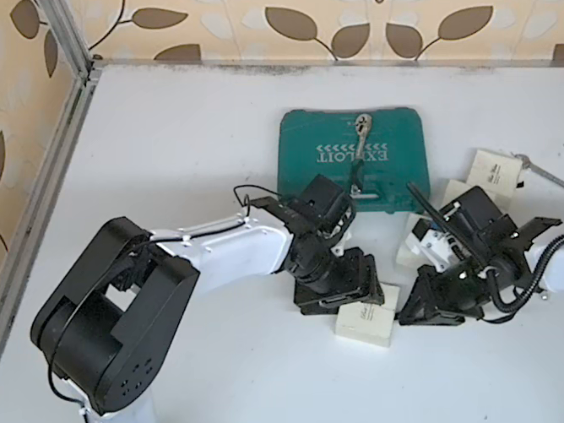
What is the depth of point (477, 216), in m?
0.757
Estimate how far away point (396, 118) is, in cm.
108.3
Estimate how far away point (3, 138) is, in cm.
100.7
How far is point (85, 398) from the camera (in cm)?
48.4
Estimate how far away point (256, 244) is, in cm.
61.8
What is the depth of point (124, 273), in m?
0.530
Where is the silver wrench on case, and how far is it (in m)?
(362, 124), 1.048 m
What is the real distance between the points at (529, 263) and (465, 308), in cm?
17.3
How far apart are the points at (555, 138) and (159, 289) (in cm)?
82.8
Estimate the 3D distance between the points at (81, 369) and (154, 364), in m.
0.055
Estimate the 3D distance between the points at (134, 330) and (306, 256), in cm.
26.3
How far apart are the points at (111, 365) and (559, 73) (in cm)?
101.5
